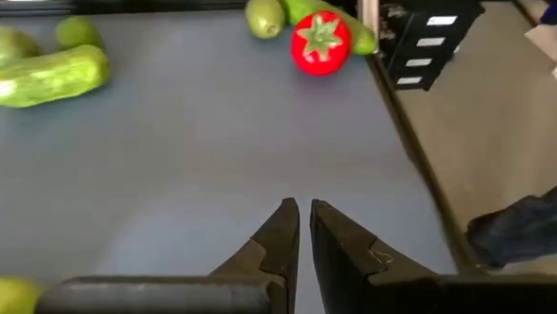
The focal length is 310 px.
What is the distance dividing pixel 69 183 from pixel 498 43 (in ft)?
6.977

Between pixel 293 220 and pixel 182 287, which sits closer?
pixel 182 287

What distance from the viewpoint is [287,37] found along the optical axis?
1.339 feet

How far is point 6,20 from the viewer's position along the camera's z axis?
387 mm

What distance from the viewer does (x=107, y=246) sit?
0.248m

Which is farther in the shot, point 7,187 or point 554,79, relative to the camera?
point 554,79

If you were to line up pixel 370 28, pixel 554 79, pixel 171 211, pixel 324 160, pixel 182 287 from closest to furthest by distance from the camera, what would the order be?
pixel 182 287, pixel 171 211, pixel 324 160, pixel 370 28, pixel 554 79

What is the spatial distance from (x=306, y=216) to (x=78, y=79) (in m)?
0.308

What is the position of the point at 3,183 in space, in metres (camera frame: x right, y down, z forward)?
(-0.248, 0.024, 0.271)

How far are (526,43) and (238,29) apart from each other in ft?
6.588

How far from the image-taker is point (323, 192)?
0.289 metres

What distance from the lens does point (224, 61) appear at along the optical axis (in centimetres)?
37.5

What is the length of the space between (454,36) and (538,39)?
179.0 cm

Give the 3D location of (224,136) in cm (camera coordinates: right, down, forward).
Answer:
(-5.5, -2.1, 31.5)

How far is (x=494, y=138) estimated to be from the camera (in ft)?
4.336

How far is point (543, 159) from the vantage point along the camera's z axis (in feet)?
4.177

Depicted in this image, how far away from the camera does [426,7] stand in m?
0.474

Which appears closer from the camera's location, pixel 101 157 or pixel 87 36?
pixel 101 157

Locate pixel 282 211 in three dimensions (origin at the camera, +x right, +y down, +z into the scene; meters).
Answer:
(0.001, 0.017, 0.096)

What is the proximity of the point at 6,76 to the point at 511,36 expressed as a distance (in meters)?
2.251

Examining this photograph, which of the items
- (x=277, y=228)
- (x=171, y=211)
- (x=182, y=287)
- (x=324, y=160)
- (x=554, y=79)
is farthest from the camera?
(x=554, y=79)

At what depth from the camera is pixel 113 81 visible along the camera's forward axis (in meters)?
0.346

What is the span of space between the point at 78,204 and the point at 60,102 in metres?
0.131
